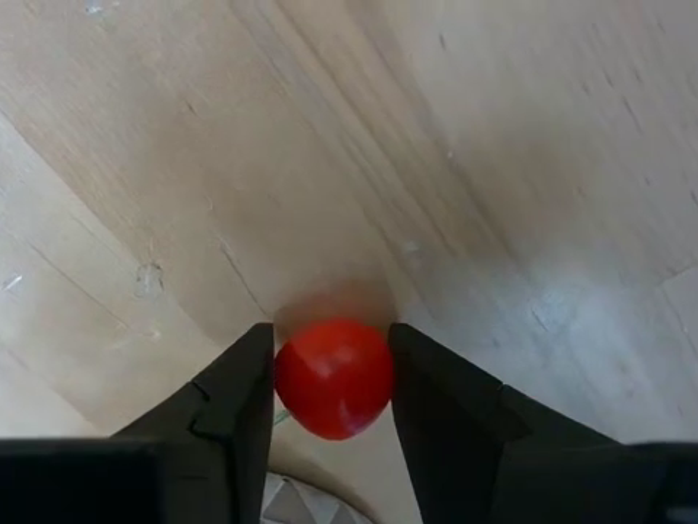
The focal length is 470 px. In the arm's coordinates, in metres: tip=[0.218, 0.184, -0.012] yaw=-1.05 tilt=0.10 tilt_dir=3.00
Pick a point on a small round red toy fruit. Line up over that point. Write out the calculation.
Small round red toy fruit: pixel (333, 377)
Where the gripper would land: (341, 348)
Error right in the image ~ -0.002 m
Error up in the image ~ 0.005 m (measured in the arm's xy plane; from this camera angle, the point appears below the landing spot)
Image right, in the arm's axes = (cos(yaw), sin(yaw)) = (cos(-1.05), sin(-1.05)) = (0.498, -0.867)
Image up, in the arm's axes = (-sin(yaw), cos(yaw)) = (0.867, 0.498)
Move = error right * image right + error up * image up = -0.002 * (0.498, -0.867) + 0.005 * (0.867, 0.498) = (0.003, 0.004) m
New position = tip + move = (0.218, 0.184) + (0.003, 0.004) = (0.221, 0.188) m
Length of the move = sqrt(0.003**2 + 0.004**2) = 0.005 m
Lined up before moving (within 0.02 m)? 0.005 < 0.02, so yes
